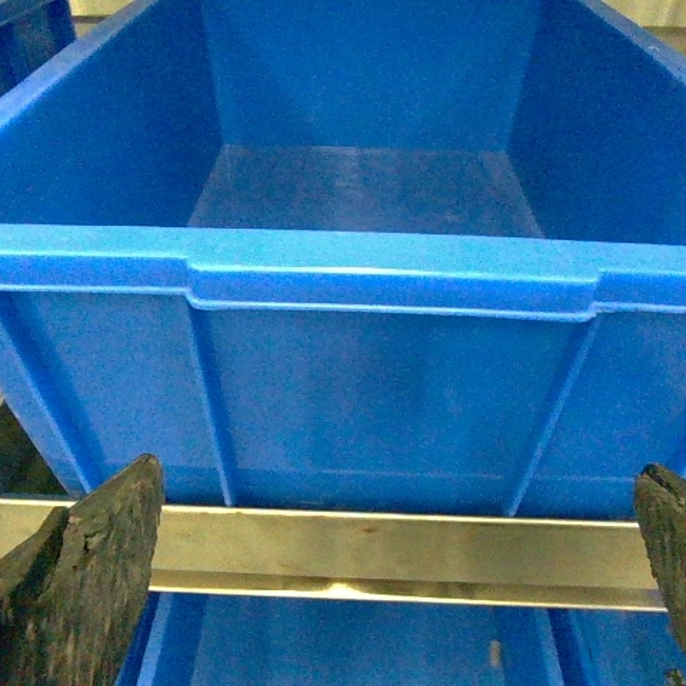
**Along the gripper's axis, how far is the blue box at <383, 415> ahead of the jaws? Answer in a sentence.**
Only counting the approach direction, the blue box at <383, 415> is forward of the fingertip plane by 3.9 in.

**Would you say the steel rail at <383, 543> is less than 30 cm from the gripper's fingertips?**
yep

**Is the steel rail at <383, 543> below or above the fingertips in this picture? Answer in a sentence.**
In the picture, the steel rail at <383, 543> is below the fingertips.

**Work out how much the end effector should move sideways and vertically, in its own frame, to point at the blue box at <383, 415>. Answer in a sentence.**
The sideways and vertical offset from the gripper's axis to the blue box at <383, 415> is 0.3 in right and 2.4 in down.

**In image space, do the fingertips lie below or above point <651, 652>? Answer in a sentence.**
In the frame, the fingertips are above point <651, 652>.

